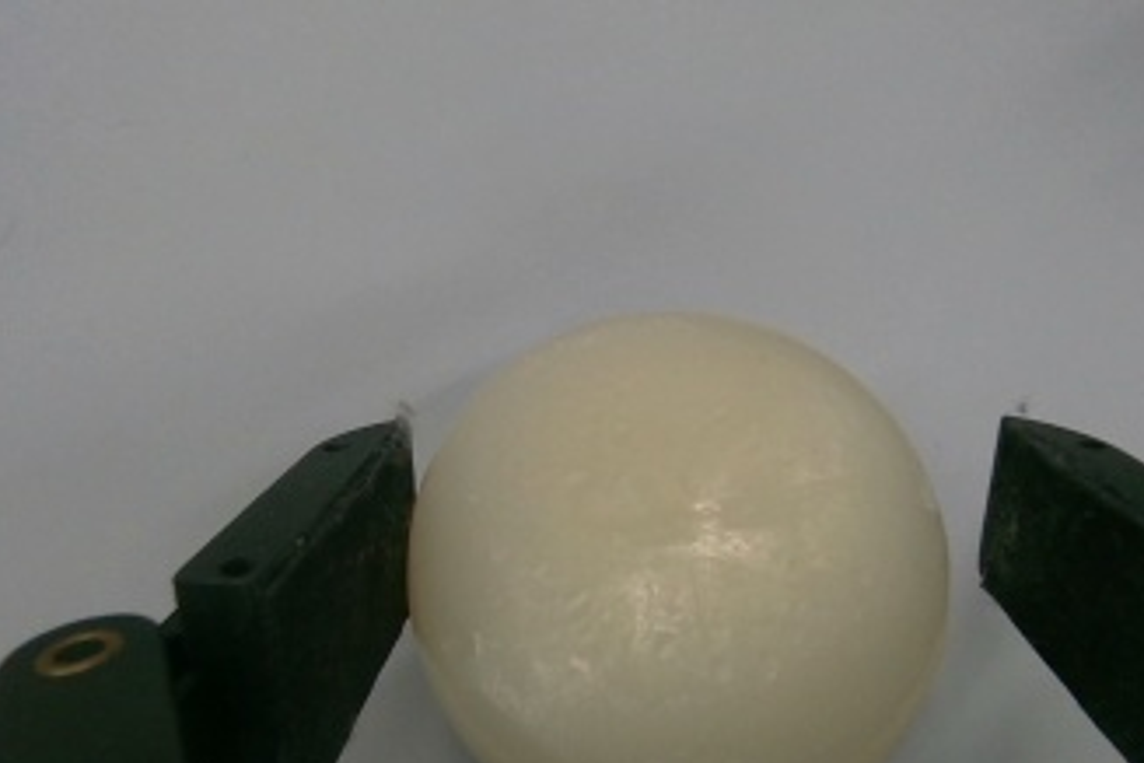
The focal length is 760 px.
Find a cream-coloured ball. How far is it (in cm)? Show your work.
Pixel: (680, 544)
Edge pixels: (411, 577), (946, 577)
Span in pixels = 946 - 411 = 535 px
Physical span ≈ 6.1 cm
Depth = focal length · physical span / span in pixels = 760 · 6.1 / 535 = 8.7 cm
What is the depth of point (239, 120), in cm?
16.9
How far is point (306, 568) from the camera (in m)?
0.07
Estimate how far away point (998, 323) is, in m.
0.14
